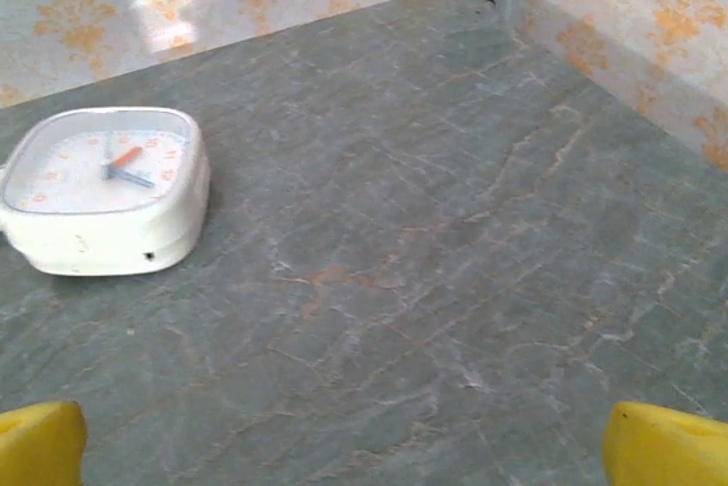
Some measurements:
> How much further along its pointing direction must the tool tip go to reach the level of the white dial @ <104, 187>? Tell me briefly.
16.0 cm more.
> Would you need to slide right to line up with the white dial @ <104, 187>? Write 1 for yes and 0 for no.
0
